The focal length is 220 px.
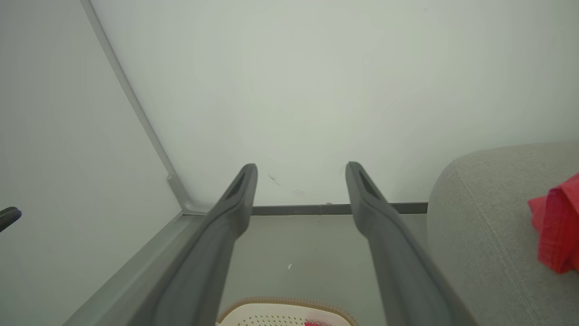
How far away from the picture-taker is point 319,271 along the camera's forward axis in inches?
24.93

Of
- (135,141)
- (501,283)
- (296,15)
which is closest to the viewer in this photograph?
(501,283)

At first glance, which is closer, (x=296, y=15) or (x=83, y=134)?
(x=296, y=15)

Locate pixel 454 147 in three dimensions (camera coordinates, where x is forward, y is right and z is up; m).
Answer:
(0.583, 0.430, 0.040)

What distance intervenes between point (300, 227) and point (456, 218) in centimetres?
53.0

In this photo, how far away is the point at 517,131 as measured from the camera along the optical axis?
0.522 m

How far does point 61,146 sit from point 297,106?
662 mm

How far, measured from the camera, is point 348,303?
1.767 feet

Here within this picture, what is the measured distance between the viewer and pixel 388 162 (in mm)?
658

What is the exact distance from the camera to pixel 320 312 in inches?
16.33

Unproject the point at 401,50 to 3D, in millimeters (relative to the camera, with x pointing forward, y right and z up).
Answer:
(507, 254, 256)

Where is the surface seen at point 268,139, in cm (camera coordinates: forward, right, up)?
(73.2, -6.8, 7.4)

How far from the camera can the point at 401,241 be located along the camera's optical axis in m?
0.068

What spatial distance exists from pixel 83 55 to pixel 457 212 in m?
1.008

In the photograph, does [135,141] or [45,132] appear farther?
[135,141]

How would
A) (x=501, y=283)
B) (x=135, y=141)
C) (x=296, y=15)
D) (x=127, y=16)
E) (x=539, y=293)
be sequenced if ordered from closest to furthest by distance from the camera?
(x=539, y=293), (x=501, y=283), (x=296, y=15), (x=127, y=16), (x=135, y=141)

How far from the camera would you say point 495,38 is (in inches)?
17.55

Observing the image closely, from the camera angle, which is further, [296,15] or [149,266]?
[149,266]

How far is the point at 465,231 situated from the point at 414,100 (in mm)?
354

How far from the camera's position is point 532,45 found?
433mm

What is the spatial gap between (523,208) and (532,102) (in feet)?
1.295

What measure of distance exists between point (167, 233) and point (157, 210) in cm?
10.9

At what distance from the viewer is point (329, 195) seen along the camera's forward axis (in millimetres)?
779
